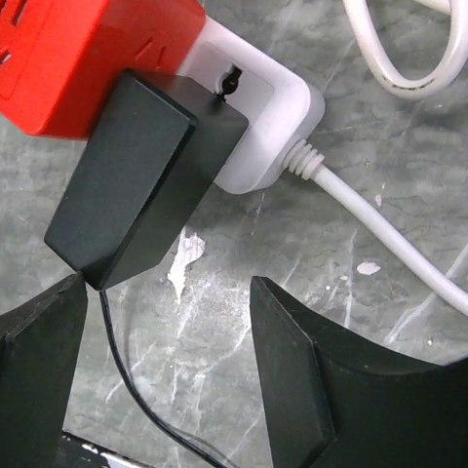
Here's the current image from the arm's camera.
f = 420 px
[request] Ignore everything else; how wide is the black adapter? I need it in inches. Format: JSON
[reply] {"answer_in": 1.8}
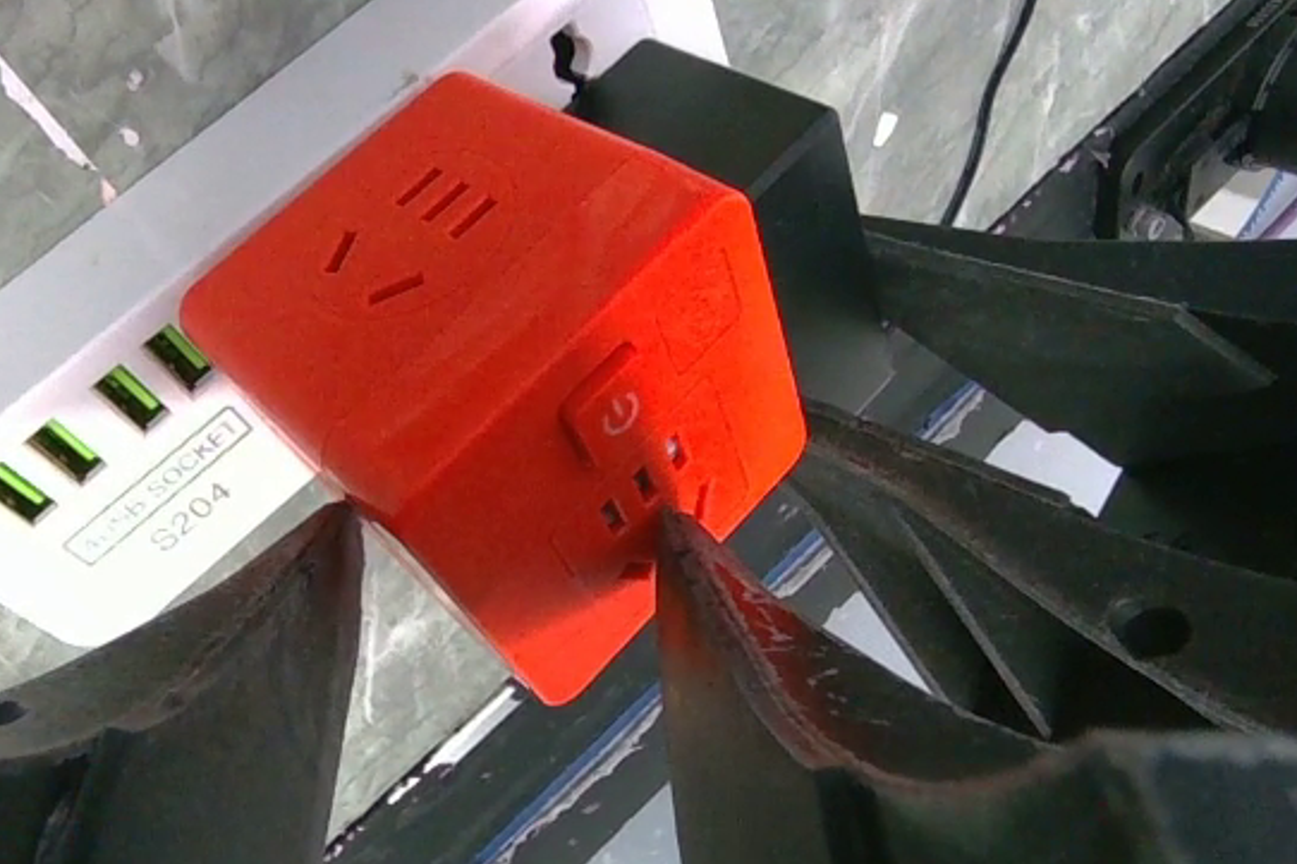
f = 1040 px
[request] Ignore everything else; how wide is the red cube adapter? I need it in inches. Format: JSON
[reply] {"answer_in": 3.1}
